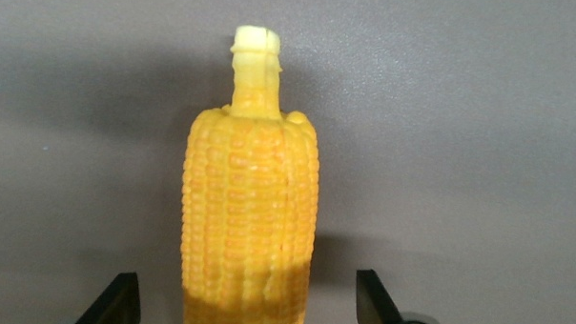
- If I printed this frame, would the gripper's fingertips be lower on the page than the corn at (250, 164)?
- yes
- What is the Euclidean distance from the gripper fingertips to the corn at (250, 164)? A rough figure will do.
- 7cm
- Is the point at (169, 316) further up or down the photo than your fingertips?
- down
